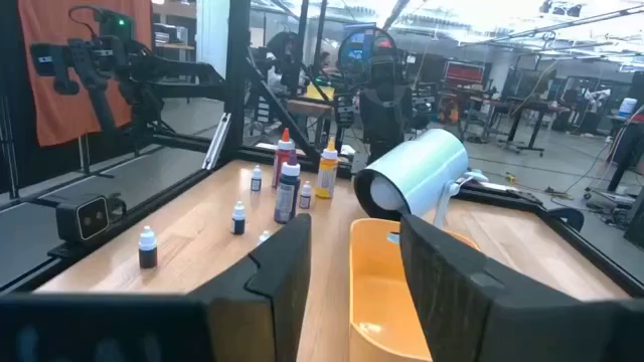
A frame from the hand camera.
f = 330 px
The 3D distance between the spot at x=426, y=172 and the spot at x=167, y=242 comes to 0.36 m.
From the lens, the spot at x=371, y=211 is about 0.50 m away.
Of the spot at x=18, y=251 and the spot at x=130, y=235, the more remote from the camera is the spot at x=18, y=251.
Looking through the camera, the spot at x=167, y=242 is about 0.42 m away.
